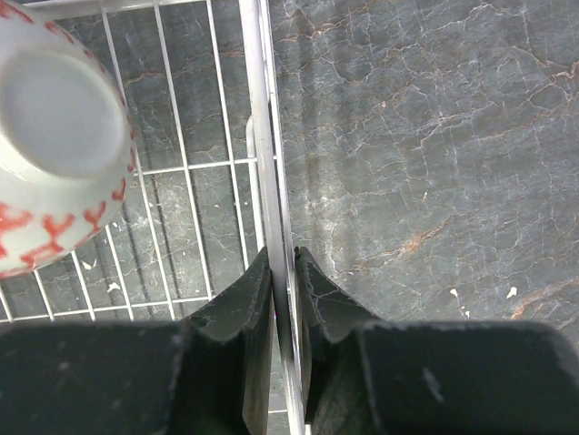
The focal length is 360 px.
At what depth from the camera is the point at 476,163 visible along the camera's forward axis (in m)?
0.25

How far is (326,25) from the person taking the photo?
0.22 metres

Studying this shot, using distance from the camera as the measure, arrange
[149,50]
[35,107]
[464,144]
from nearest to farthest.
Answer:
[35,107] → [149,50] → [464,144]

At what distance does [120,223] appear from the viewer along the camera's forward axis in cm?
25.8

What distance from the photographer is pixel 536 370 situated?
0.03 m

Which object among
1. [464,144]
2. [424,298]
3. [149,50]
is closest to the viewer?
[149,50]

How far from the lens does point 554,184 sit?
25.5 cm

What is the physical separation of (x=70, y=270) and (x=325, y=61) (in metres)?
0.24

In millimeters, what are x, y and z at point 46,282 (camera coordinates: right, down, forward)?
(-187, 50, 271)

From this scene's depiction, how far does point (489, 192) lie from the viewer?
25.6 cm

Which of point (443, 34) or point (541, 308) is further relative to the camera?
point (541, 308)

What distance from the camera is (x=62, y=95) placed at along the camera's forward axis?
0.14 meters

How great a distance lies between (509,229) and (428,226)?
63 millimetres

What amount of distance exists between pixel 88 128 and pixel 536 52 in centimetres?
26.6

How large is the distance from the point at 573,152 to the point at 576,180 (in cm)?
2.2

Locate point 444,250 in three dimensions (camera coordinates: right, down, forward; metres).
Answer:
(0.119, 0.025, 0.269)

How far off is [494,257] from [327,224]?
13.3cm

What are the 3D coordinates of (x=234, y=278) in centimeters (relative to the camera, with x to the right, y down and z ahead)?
(-4.2, 4.7, 27.4)

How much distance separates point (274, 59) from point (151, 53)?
0.08 metres

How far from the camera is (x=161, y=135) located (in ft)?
0.78

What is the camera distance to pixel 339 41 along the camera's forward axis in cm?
22.3

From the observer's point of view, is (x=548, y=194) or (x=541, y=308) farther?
(x=541, y=308)

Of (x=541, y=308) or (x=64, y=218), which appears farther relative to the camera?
(x=541, y=308)
